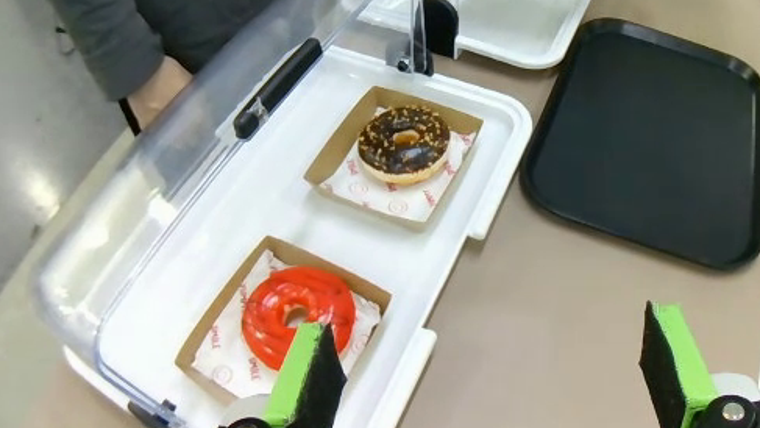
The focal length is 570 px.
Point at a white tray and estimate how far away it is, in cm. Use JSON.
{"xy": [259, 196], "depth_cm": 53.7}
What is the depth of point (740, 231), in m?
0.537
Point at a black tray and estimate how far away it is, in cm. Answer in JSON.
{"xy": [648, 149], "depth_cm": 60.5}
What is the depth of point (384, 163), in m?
0.541
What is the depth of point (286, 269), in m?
0.475
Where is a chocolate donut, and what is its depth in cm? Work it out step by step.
Position in the image: (404, 141)
Edges: (358, 145), (447, 145)
Size in pixels = 447 − 358 = 89 px
True size ≈ 8.8 cm
Distance from the camera = focal length × true size ÷ size in pixels = 570 × 8.8 ÷ 89 = 56.4 cm
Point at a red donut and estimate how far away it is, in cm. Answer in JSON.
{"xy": [314, 289], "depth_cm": 44.1}
